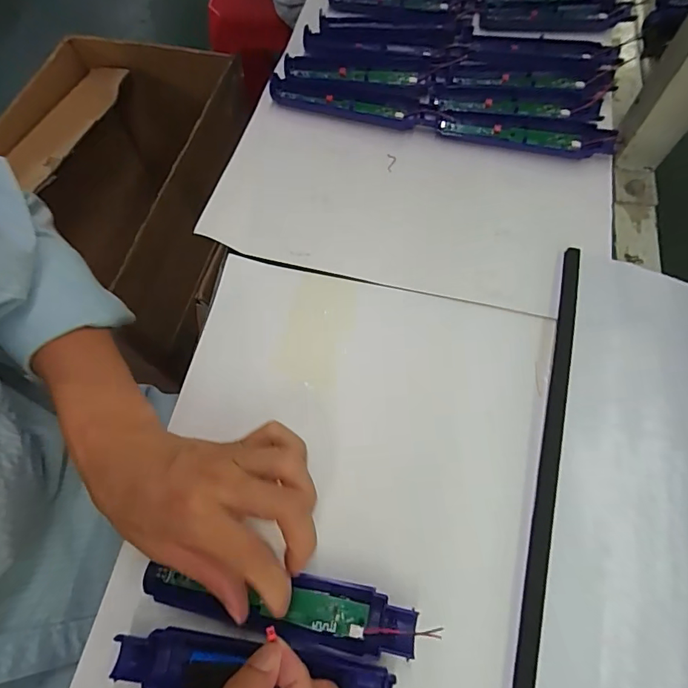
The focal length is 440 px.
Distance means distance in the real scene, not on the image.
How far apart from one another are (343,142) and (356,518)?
0.361 m

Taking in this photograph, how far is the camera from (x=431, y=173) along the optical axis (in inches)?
17.15

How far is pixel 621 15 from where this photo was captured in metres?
0.524

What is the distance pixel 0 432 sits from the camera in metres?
0.281

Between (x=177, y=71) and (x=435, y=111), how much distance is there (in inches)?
29.32

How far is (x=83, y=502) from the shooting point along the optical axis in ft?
1.221

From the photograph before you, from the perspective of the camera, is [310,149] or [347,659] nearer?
[347,659]

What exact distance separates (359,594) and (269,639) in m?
0.063

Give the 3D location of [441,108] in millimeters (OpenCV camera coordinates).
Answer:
(101, -245, 457)

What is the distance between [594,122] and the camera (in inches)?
17.69

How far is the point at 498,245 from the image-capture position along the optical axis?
1.311ft

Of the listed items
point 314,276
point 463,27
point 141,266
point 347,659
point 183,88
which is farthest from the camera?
point 183,88

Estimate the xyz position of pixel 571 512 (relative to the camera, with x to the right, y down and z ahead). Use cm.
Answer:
(16.9, 12.5, 32.7)

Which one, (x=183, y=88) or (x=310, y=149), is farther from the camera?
(x=183, y=88)

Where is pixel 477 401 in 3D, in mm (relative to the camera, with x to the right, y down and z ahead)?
(107, 46, 355)

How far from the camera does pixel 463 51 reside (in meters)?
0.487

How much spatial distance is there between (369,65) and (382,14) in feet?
0.286

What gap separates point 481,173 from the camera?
0.433 m

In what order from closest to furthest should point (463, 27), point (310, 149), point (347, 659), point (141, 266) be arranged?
point (347, 659)
point (310, 149)
point (463, 27)
point (141, 266)

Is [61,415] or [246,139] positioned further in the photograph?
[246,139]

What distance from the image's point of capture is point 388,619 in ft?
0.911

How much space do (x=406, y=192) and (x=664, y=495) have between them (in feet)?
1.078

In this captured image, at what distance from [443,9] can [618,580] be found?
608 millimetres
